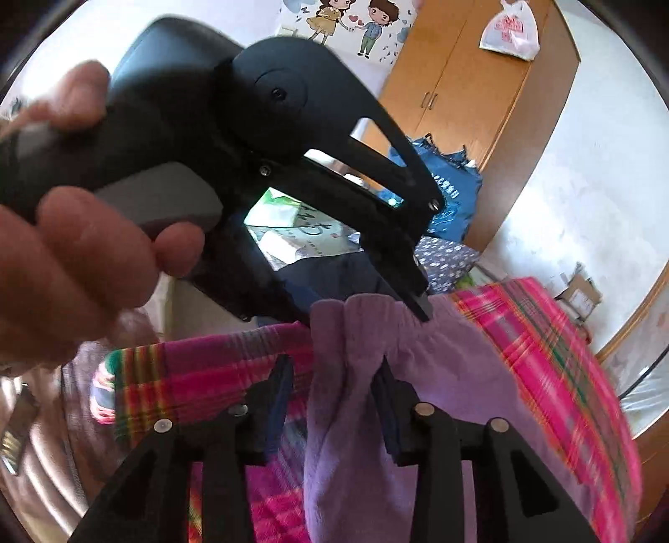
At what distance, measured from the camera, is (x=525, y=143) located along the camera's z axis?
81.0cm

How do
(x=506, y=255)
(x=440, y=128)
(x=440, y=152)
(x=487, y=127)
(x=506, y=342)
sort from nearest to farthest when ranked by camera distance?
(x=506, y=342), (x=440, y=152), (x=487, y=127), (x=440, y=128), (x=506, y=255)

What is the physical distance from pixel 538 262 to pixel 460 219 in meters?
0.891

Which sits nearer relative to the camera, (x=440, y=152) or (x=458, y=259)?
(x=458, y=259)

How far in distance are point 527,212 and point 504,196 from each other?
0.226 meters

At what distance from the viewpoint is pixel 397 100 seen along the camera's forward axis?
107.5cm

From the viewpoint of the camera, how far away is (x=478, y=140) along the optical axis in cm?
79.5

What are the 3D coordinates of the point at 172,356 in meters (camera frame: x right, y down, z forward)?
(-0.092, 0.037, 0.125)

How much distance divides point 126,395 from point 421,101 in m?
1.439

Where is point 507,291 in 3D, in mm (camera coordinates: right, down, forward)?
(292, -1, 353)

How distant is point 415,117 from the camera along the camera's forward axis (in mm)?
1018

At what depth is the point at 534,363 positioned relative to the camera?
0.783 ft

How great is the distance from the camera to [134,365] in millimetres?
111

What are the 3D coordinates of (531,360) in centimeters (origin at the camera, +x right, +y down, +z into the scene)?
(25.1, 8.6, 24.2)

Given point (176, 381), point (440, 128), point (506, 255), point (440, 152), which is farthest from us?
point (506, 255)

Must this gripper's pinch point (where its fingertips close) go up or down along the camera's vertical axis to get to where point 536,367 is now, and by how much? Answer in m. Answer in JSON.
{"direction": "down", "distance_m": 0.058}

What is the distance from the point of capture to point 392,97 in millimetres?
1094

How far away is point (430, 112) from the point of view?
0.941 m

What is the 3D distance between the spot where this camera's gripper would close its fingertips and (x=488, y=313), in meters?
0.247

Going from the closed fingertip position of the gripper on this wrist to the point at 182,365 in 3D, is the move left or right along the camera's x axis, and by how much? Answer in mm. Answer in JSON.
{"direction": "left", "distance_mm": 85}

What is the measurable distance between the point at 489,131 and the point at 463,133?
12.7 centimetres

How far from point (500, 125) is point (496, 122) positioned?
0.70 inches

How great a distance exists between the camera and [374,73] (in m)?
1.075

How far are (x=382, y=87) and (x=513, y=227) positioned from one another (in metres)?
1.135

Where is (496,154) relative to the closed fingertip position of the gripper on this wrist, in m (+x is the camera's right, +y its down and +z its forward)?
(0.691, -0.615, 0.665)

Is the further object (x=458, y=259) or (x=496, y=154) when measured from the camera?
(x=496, y=154)

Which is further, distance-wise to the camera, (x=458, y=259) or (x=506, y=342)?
(x=458, y=259)
